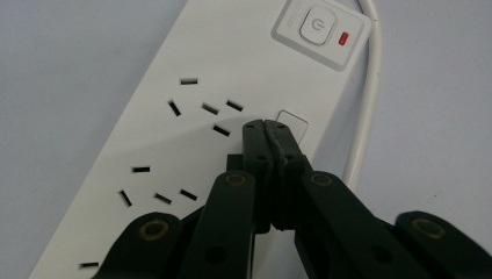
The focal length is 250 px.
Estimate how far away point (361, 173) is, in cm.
13.7
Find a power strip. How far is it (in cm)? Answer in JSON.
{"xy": [255, 59], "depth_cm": 11.6}
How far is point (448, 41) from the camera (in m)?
0.148
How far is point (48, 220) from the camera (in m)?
0.126
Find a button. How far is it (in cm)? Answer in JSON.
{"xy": [318, 23], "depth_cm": 11.7}
